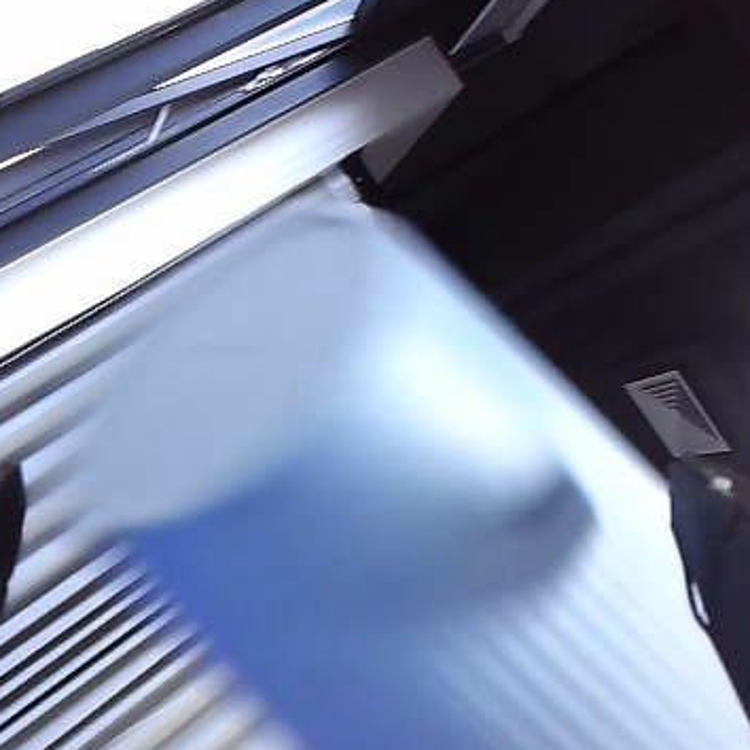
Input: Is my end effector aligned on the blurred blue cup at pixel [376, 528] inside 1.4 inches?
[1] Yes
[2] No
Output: 1
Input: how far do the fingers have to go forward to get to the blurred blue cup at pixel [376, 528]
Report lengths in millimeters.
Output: 12 millimeters
